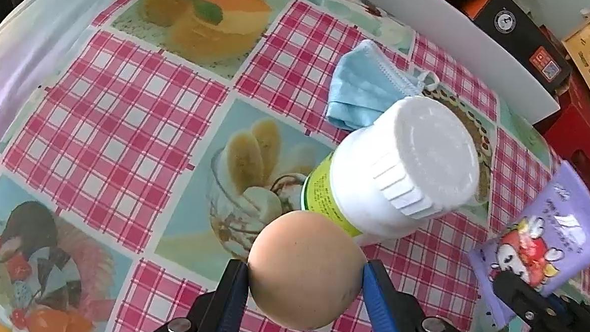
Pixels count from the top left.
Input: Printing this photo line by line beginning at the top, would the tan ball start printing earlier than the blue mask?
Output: No
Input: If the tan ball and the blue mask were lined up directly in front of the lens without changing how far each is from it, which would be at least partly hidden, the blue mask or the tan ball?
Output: The blue mask
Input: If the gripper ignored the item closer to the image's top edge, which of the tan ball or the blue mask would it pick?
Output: The tan ball
